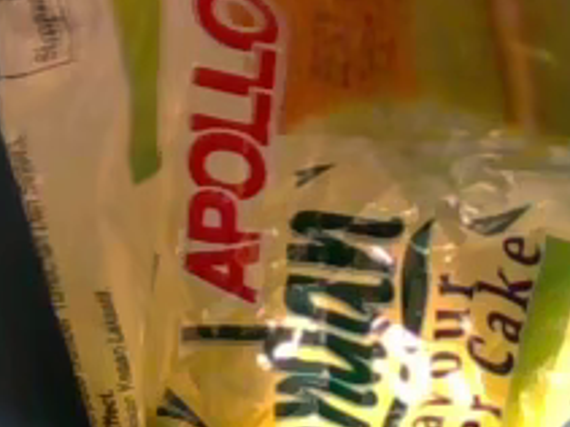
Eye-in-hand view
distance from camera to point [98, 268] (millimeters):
84
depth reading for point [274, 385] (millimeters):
95
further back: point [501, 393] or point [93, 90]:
point [501, 393]
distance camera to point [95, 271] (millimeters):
83
